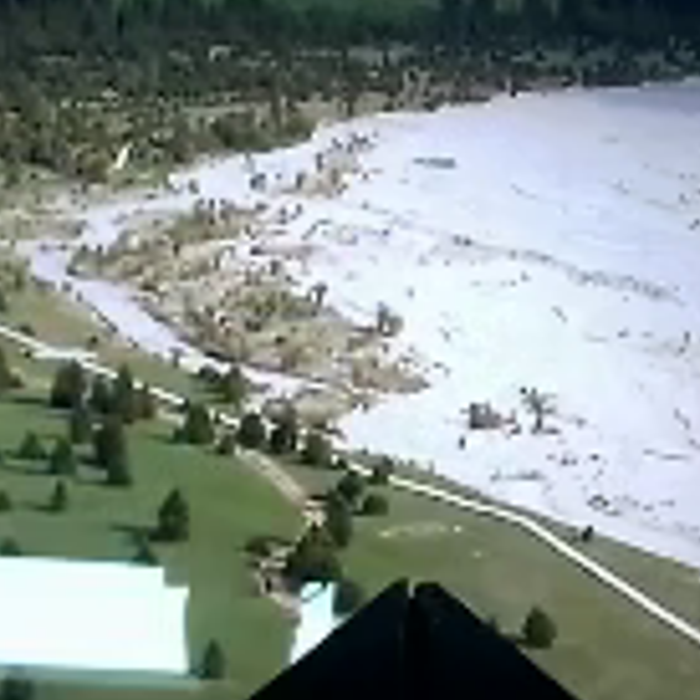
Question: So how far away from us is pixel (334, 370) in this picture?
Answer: 45.6 cm

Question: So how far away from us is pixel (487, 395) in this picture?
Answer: 45.9 cm

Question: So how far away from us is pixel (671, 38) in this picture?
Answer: 48.3 cm

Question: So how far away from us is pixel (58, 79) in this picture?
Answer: 46.7 cm

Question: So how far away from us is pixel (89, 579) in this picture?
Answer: 43.7 cm

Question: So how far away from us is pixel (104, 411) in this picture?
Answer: 45.2 cm

